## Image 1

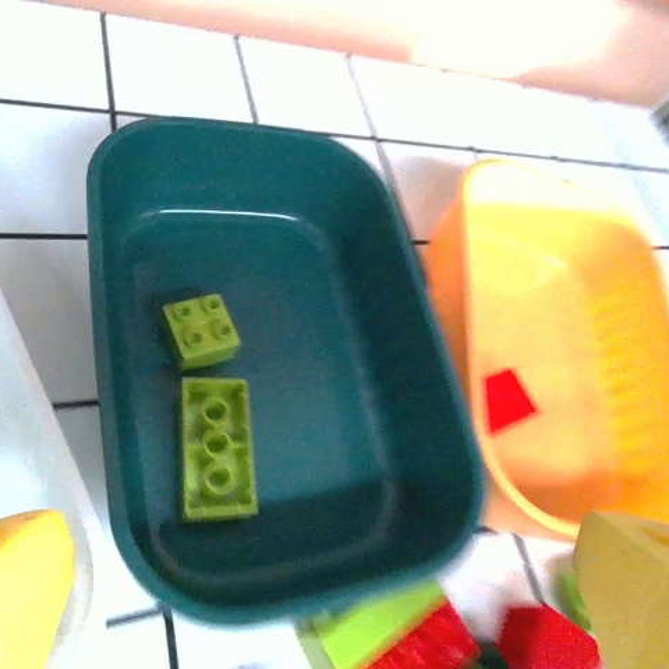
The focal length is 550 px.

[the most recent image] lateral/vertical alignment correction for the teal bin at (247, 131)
left: 3.9 centimetres, up: 3.9 centimetres

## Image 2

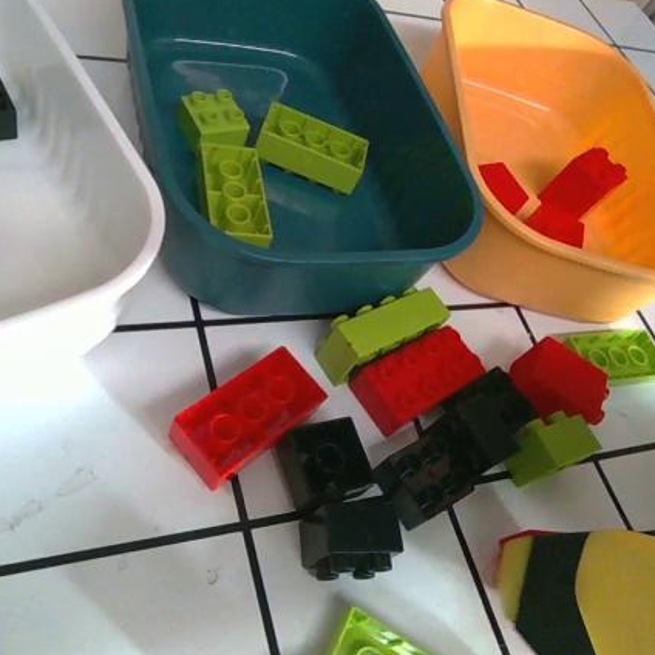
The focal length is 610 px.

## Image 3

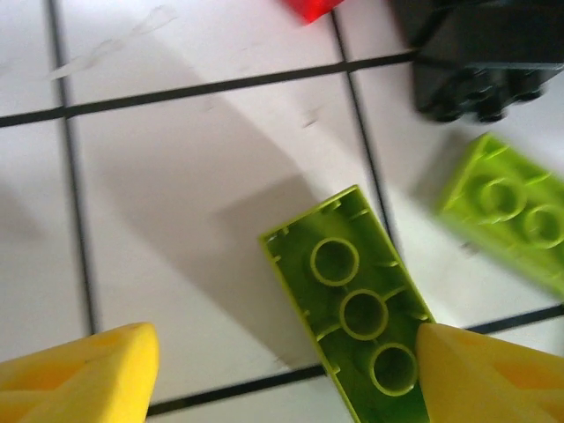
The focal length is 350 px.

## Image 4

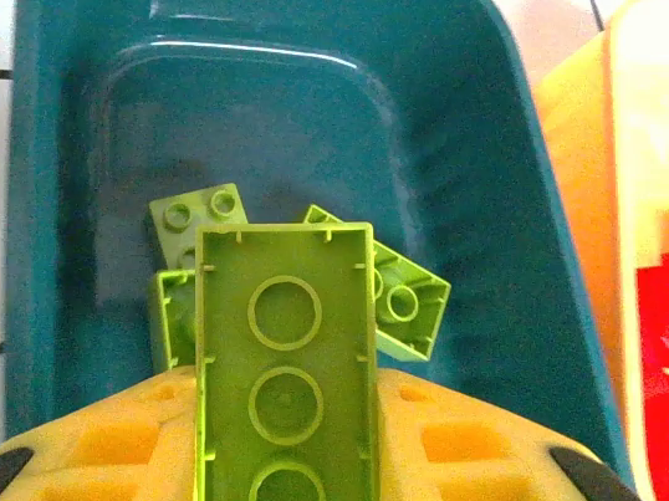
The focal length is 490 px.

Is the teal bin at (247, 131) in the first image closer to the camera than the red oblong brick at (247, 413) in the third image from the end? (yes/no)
no

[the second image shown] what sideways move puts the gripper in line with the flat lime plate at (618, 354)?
right: 20.7 centimetres

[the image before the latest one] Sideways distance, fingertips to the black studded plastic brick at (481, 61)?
right: 5.4 centimetres

